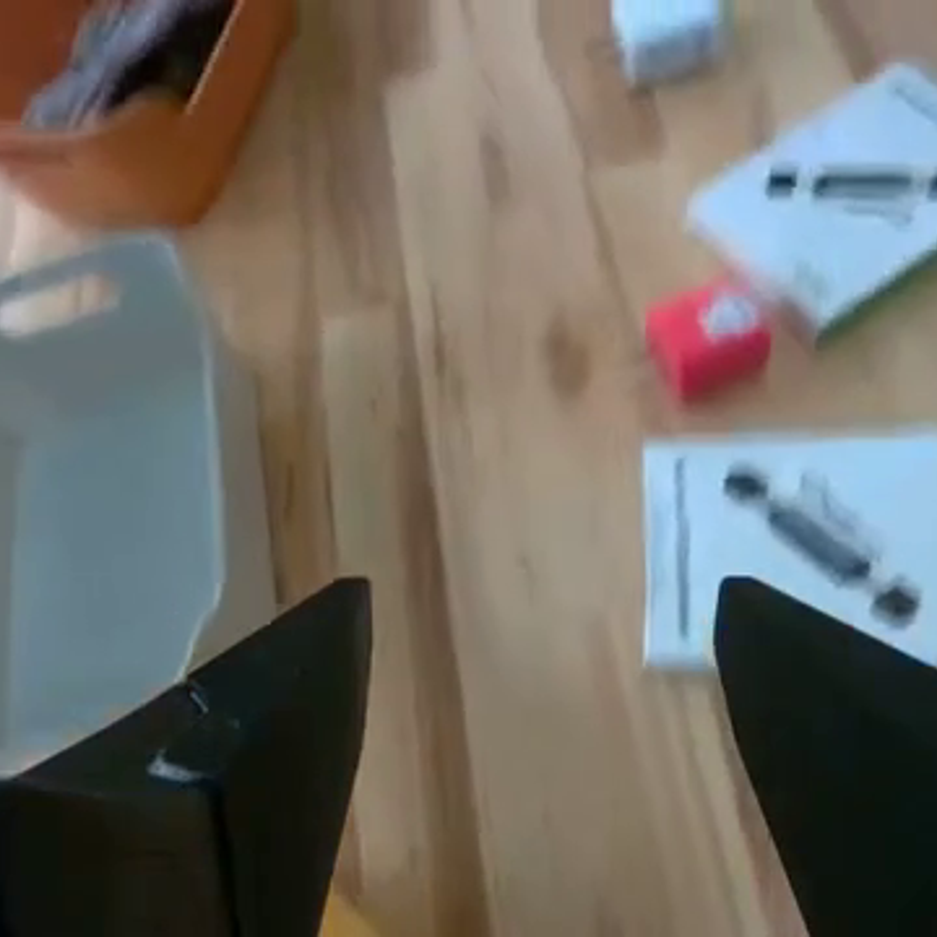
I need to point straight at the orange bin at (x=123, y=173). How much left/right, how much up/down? Left 0.188 meters / up 0.055 meters.
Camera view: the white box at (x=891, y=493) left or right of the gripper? Right.
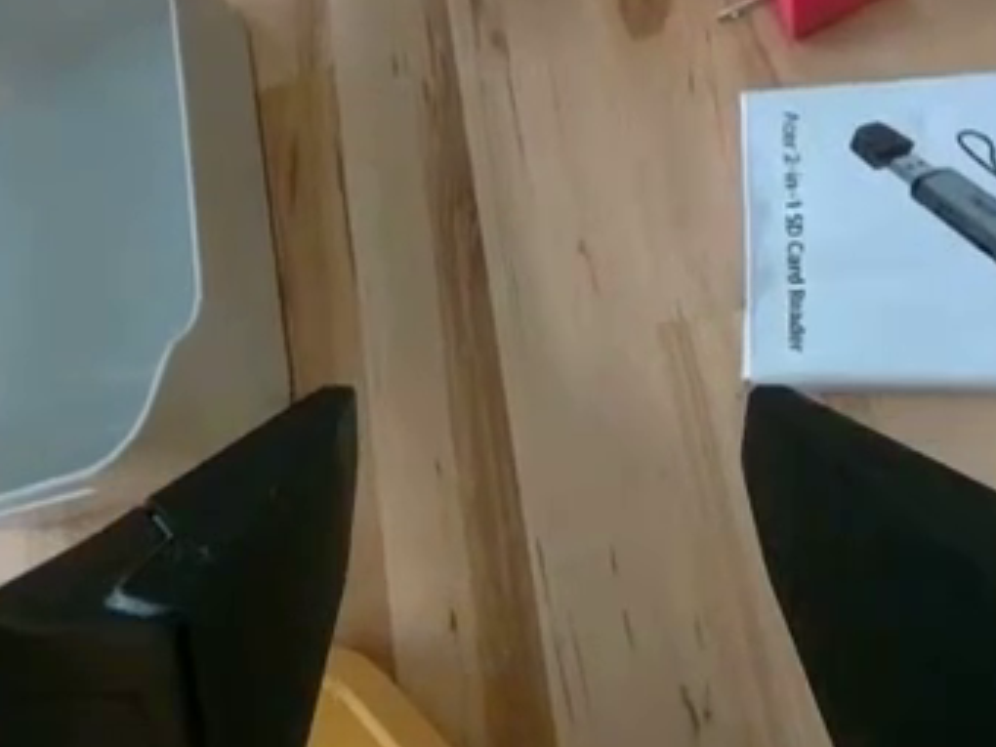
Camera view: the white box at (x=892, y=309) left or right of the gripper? Right.
